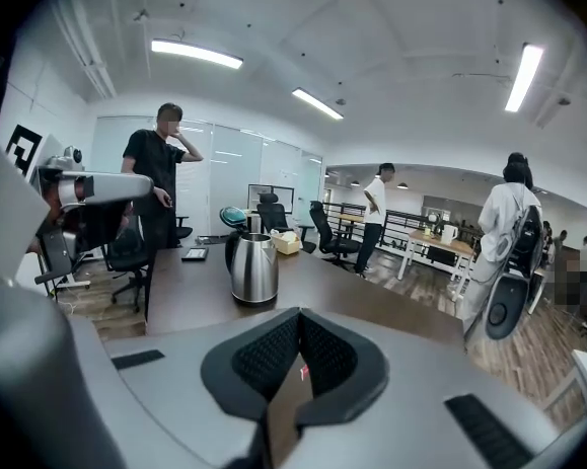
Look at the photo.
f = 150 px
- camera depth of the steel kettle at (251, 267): 427 millimetres.
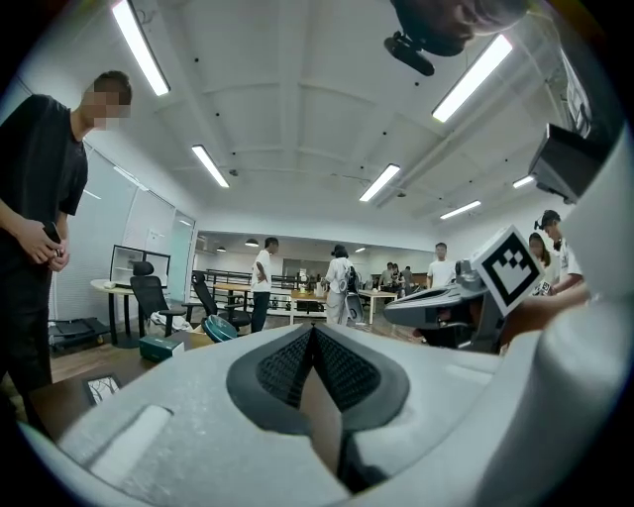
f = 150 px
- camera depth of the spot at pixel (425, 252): 4762 millimetres.
